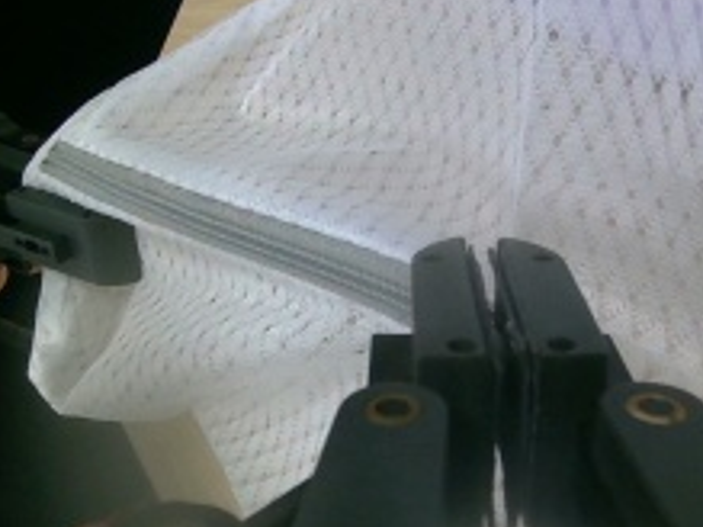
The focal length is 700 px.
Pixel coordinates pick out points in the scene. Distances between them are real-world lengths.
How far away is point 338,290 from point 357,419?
7.3 cm

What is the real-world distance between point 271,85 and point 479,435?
0.448 ft

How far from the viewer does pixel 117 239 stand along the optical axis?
0.617 feet

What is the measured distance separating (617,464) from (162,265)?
0.147m

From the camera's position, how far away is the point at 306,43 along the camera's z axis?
185 mm

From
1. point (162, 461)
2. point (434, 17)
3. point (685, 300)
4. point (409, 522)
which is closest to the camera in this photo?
point (409, 522)

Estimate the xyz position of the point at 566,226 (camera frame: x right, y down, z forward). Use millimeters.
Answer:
(47, -8, 149)

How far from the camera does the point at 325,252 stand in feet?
0.449

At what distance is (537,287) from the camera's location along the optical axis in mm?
85

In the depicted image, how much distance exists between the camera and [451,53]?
0.557ft

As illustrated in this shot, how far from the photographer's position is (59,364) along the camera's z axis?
7.71 inches

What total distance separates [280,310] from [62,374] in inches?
2.88

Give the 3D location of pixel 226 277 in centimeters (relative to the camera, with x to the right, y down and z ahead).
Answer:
(-3.0, 0.3, 17.3)

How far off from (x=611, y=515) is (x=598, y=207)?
3.58 inches

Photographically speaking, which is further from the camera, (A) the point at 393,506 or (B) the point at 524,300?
(B) the point at 524,300

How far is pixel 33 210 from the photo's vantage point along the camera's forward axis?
187 millimetres

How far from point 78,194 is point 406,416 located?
0.469 ft

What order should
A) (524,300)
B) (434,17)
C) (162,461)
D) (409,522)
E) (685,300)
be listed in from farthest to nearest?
(162,461), (434,17), (685,300), (524,300), (409,522)

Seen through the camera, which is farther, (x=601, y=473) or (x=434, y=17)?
(x=434, y=17)

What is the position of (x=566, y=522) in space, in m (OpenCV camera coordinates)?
(0.024, 0.029, 0.075)

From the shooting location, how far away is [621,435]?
0.062 meters

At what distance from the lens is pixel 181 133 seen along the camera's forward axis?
0.185 meters

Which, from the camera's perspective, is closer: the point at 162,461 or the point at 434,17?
the point at 434,17
